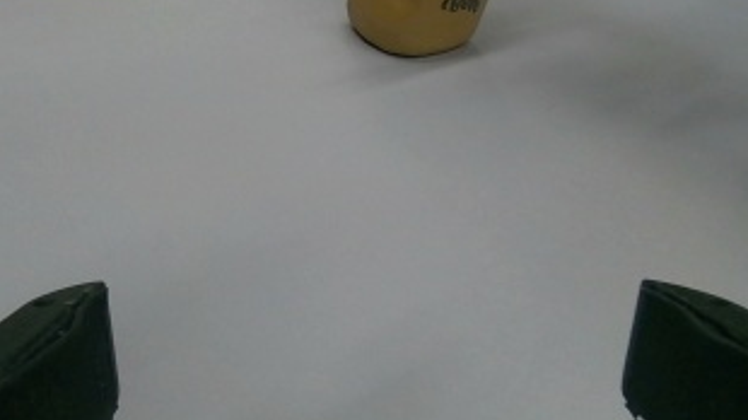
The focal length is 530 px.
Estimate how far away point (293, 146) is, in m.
0.241
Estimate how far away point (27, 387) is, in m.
0.064
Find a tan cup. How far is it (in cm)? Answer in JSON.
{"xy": [413, 15], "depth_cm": 29.3}
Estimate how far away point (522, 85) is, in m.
0.307
